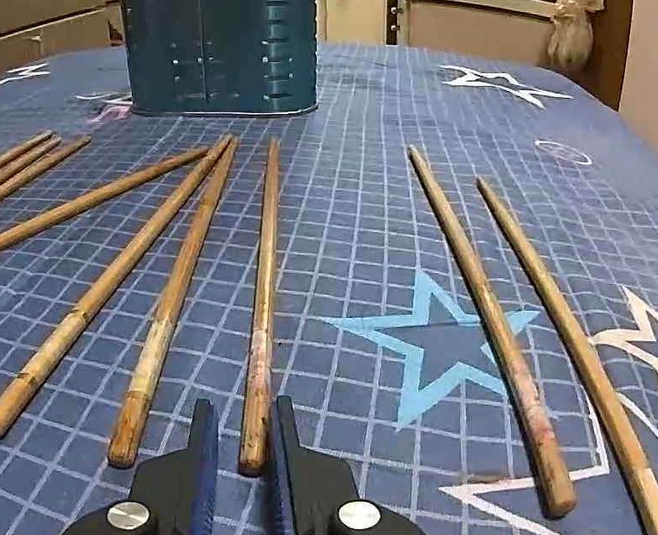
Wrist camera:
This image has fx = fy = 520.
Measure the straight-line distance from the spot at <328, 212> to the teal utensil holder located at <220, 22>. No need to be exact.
around 184 millimeters
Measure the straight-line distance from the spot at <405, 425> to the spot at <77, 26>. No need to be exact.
around 1180 millimeters
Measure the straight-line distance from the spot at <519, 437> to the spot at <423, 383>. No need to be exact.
around 33 millimeters
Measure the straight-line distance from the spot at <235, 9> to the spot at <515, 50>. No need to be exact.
around 1321 millimeters
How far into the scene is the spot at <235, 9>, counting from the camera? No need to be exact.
around 324 millimeters
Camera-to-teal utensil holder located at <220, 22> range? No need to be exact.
around 328 millimeters
